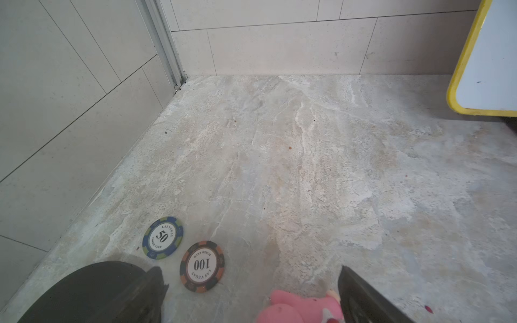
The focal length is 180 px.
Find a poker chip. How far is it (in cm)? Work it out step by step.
Position in the image: (202, 267)
Opposite edges: (182, 259), (222, 273)
Apparent span = sqrt((222 - 182)^2 + (273 - 259)^2) = 42 px
True span ≈ 3.9 cm
Depth = focal length * true span / apparent span = 180 * 3.9 / 42 = 16.7 cm
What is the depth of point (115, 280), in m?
0.15
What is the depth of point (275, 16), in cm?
32.3
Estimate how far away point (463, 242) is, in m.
0.15
